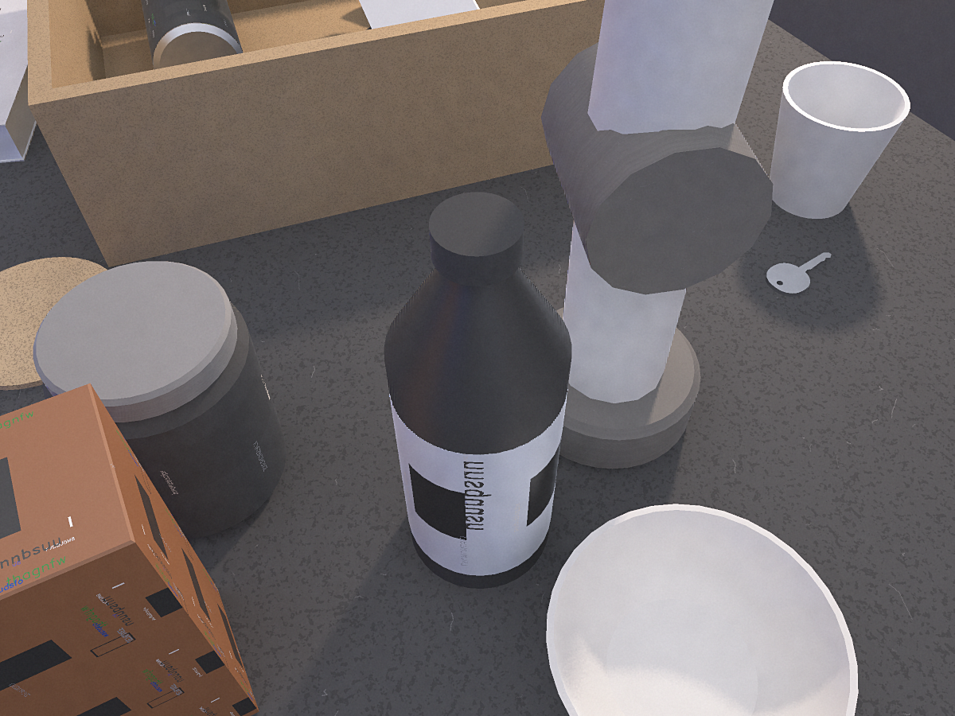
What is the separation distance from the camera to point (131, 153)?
18.66 inches

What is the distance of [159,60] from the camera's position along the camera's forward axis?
59.2 centimetres

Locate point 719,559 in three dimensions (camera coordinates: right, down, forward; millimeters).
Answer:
(111, 92, 375)

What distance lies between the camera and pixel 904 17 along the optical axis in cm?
91.8

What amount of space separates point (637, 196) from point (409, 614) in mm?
218

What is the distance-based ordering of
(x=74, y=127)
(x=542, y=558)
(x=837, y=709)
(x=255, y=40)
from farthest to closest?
(x=255, y=40) > (x=74, y=127) > (x=542, y=558) > (x=837, y=709)

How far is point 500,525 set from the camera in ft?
1.12

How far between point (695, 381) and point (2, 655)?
0.32 m

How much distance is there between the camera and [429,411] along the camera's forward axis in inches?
11.18

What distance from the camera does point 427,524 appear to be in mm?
356

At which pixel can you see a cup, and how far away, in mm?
(828, 151), 502 mm

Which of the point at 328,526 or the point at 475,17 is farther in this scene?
the point at 475,17

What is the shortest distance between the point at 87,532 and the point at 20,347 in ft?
0.99

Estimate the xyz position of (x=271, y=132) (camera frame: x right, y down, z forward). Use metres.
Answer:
(-0.124, -0.136, 0.495)

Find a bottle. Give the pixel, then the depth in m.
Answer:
(478, 398), 0.278 m

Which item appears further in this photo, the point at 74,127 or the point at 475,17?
the point at 475,17

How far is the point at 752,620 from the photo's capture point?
36.8 centimetres

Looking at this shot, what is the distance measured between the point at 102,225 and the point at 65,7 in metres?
0.18

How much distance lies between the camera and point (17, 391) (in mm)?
465
